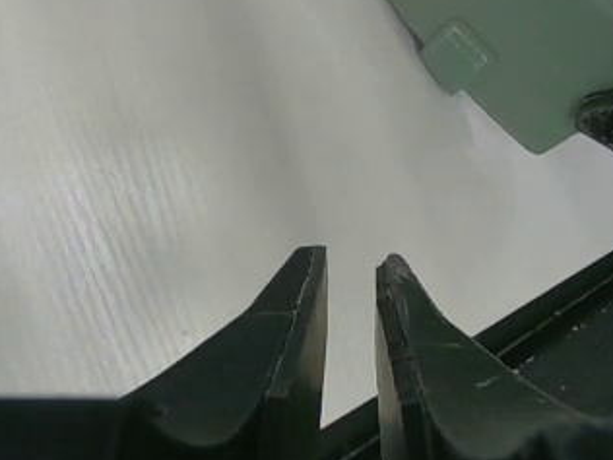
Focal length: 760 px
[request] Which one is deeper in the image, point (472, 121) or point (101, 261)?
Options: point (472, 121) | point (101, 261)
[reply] point (472, 121)
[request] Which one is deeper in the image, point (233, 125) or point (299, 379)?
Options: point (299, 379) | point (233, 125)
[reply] point (233, 125)
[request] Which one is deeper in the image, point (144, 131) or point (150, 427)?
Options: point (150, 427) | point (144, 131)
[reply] point (144, 131)
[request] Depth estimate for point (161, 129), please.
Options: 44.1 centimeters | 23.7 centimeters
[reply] 23.7 centimeters
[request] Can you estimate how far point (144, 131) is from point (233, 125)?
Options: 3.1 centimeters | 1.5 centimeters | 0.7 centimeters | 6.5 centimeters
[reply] 3.1 centimeters
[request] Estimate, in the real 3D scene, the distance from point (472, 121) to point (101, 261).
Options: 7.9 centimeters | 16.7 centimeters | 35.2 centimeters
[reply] 16.7 centimeters
